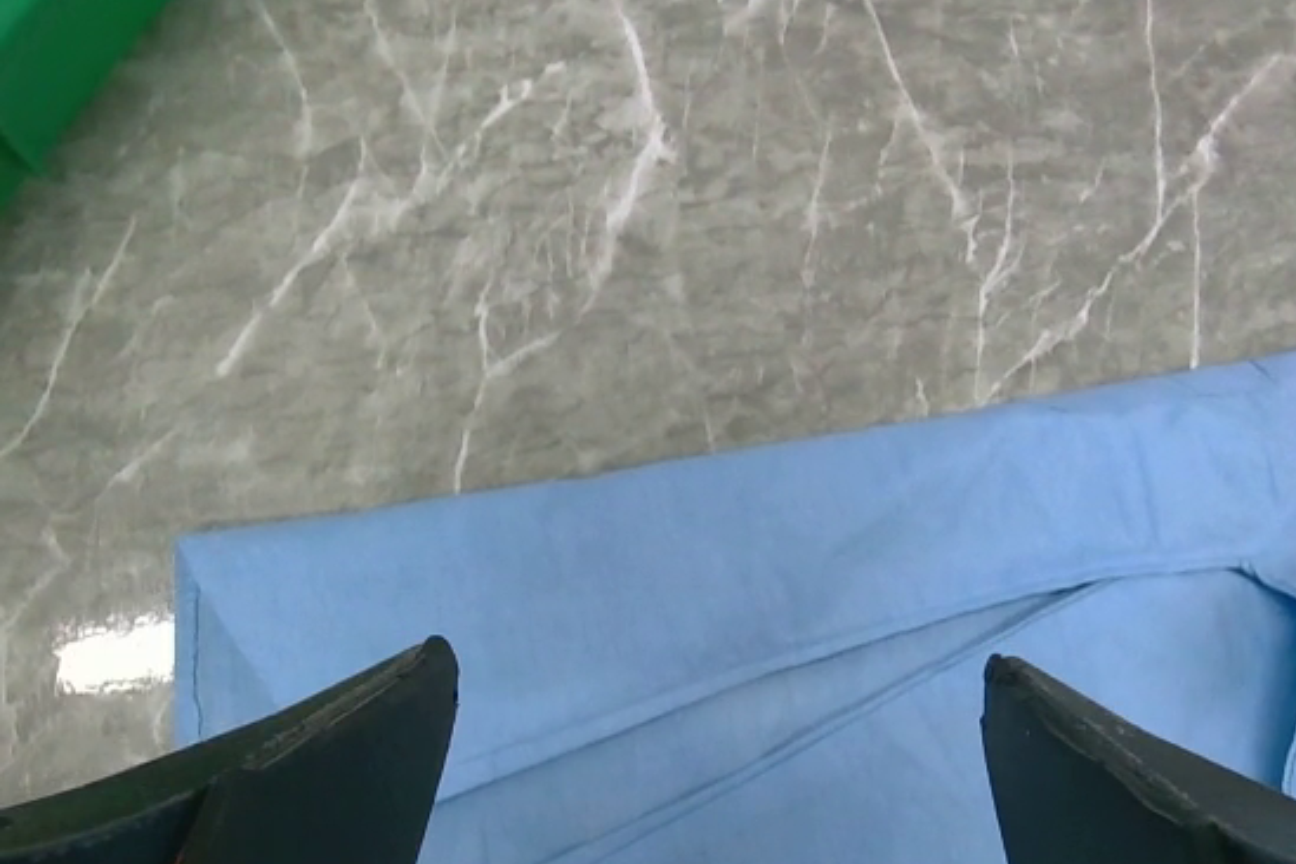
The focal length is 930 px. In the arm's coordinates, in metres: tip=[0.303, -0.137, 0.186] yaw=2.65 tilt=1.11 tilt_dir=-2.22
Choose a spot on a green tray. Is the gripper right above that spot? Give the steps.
Green tray: at (64, 36)
Spot straight below the gripper: (586, 710)
Gap right in the image ≈ -0.161 m
Gap up in the image ≈ 0.183 m
Image right, in the arm's axes = (cos(yaw), sin(yaw)) = (cos(2.65), sin(2.65)) = (-0.882, 0.472)
Image up, in the arm's axes = (-sin(yaw), cos(yaw)) = (-0.472, -0.882)
Move = gap right * image right + gap up * image up = -0.161 * (-0.882, 0.472) + 0.183 * (-0.472, -0.882) = (0.056, -0.237) m
New position = tip + move = (0.303, -0.137) + (0.056, -0.237) = (0.359, -0.374) m
Length of the move = sqrt(0.056^2 + (-0.237)^2) = 0.244 m
Lined up (within 0.02 m)? 0.244 >= 0.02, so no
